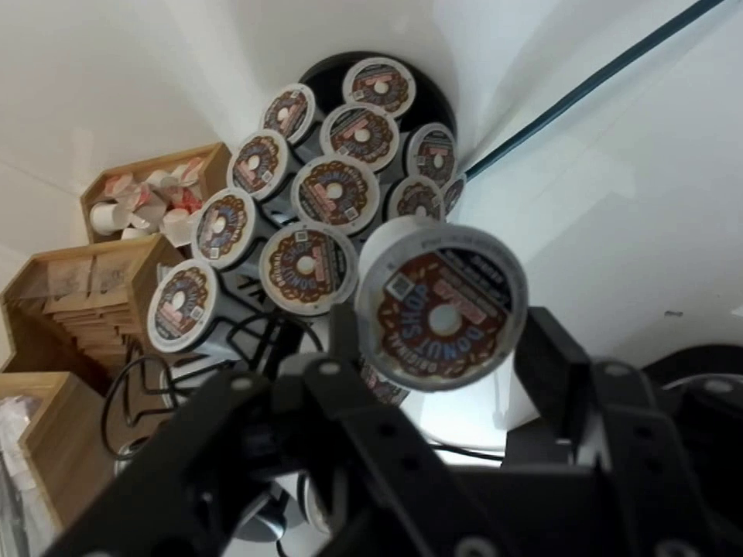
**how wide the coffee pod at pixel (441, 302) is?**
Close to 1.9 inches.

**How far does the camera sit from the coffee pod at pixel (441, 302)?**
About 6.2 inches from the camera.

